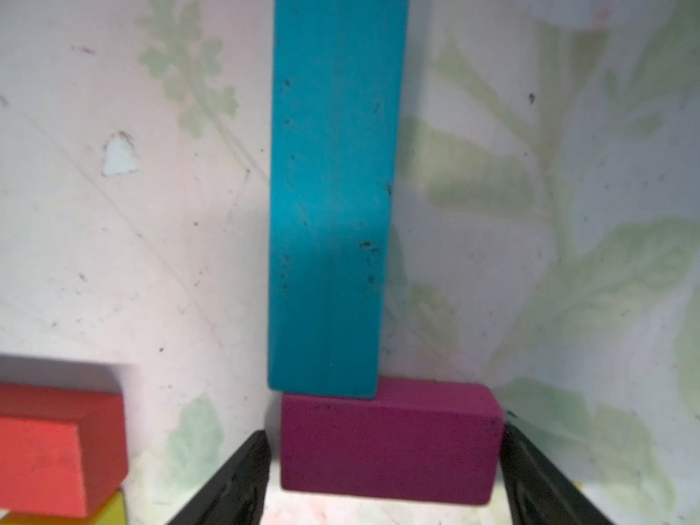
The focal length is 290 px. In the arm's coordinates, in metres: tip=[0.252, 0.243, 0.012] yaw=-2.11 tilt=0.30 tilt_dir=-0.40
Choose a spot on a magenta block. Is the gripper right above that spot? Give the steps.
Magenta block: at (411, 443)
Spot straight below the gripper: (375, 437)
Gap right in the picture ≈ 0.010 m
Gap up in the picture ≈ 0.010 m (as if seen from straight overhead; perspective puts the point's pixel below the landing spot)
Picture right, in the arm's axes = (cos(yaw), sin(yaw)) = (cos(-2.11), sin(-2.11)) = (-0.513, -0.858)
Picture up, in the arm's axes = (-sin(yaw), cos(yaw)) = (0.858, -0.513)
Move = gap right × picture right + gap up × picture up = 0.010 × (-0.513, -0.858) + 0.010 × (0.858, -0.513) = (0.003, -0.014) m
Target = tip + move = (0.252, 0.243) + (0.003, -0.014) = (0.255, 0.229) m
Length of the move = √(0.003² + (-0.014)²) = 0.014 m
Lined up (within 0.02 m)? 0.014 < 0.02, so yes
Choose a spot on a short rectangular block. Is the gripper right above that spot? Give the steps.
Short rectangular block: at (37, 440)
Spot straight below the gripper: (375, 437)
Gap right in the picture ≈ -0.093 m
Gap up in the picture ≈ 0.008 m
Picture right, in the arm's axes = (cos(yaw), sin(yaw)) = (cos(-2.11), sin(-2.11)) = (-0.513, -0.858)
Picture up, in the arm's axes = (-sin(yaw), cos(yaw)) = (0.858, -0.513)
Move = gap right × picture right + gap up × picture up = -0.093 × (-0.513, -0.858) + 0.008 × (0.858, -0.513) = (0.055, 0.076) m
Target = tip + move = (0.252, 0.243) + (0.055, 0.076) = (0.307, 0.319) m
Length of the move = √(0.055² + 0.076²) = 0.094 m
Lined up (within 0.02 m)? 0.094 ≥ 0.02, so no
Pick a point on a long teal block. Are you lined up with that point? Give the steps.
Long teal block: at (338, 55)
Spot straight below the gripper: (375, 437)
Gap right in the picture ≈ -0.009 m
Gap up in the picture ≈ 0.098 m
Picture right, in the arm's axes = (cos(yaw), sin(yaw)) = (cos(-2.11), sin(-2.11)) = (-0.513, -0.858)
Picture up, in the arm's axes = (-sin(yaw), cos(yaw)) = (0.858, -0.513)
Move = gap right × picture right + gap up × picture up = -0.009 × (-0.513, -0.858) + 0.098 × (0.858, -0.513) = (0.089, -0.043) m
Target = tip + move = (0.252, 0.243) + (0.089, -0.043) = (0.341, 0.200) m
Length of the move = √(0.089² + (-0.043)²) = 0.099 m
Lined up (within 0.02 m)? 0.099 ≥ 0.02, so no
